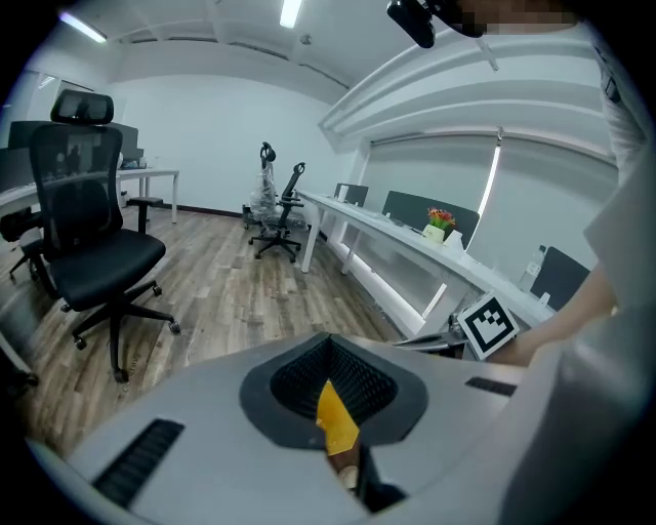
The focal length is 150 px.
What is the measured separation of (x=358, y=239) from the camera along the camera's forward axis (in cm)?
162.3

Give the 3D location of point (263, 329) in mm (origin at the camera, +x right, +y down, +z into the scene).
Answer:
(-376, 420, 845)

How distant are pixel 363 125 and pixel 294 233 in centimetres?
207.8

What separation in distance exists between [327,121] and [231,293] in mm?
2987

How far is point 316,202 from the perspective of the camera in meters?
1.324

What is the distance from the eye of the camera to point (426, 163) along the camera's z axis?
123.4cm

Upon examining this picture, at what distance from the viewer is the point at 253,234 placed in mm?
2123

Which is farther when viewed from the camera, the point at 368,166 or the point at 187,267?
the point at 368,166

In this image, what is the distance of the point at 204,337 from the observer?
0.648 m

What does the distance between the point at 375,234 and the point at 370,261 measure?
133.4cm

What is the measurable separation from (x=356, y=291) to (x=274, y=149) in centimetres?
262.8

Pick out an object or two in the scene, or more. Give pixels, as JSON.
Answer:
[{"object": "yellow scrap", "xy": [335, 418]}]

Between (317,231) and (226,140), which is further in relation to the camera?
(226,140)

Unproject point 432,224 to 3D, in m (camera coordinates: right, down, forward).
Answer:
(0.613, -0.207, 0.791)

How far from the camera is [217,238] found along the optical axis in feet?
5.521

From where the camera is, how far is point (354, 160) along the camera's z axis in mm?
2090

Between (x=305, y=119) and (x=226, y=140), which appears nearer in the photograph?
(x=226, y=140)

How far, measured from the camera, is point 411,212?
106.9 centimetres
